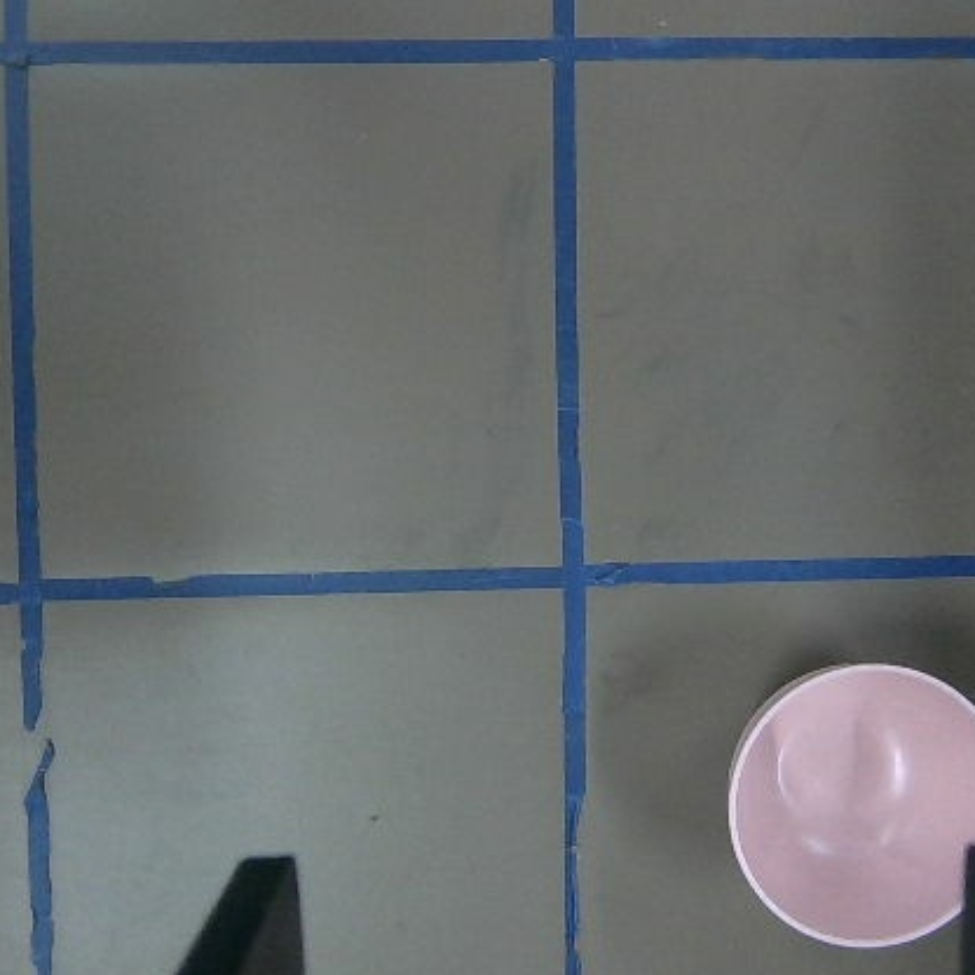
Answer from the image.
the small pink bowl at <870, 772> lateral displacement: Right: 0.14m.
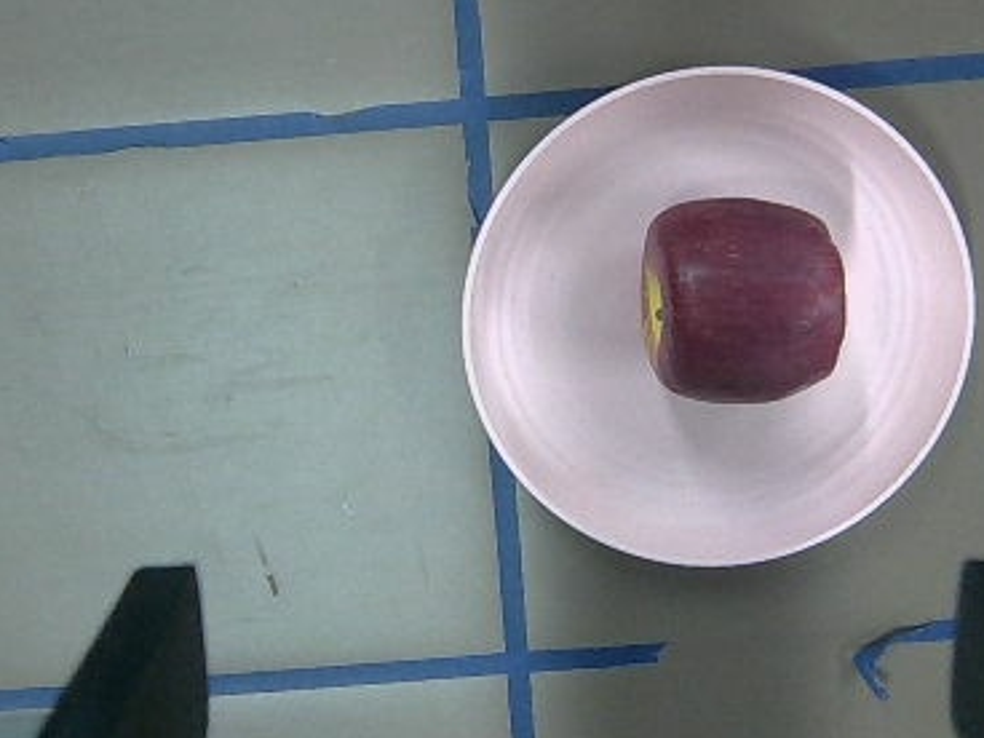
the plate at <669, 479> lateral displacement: Right: 0.06m.
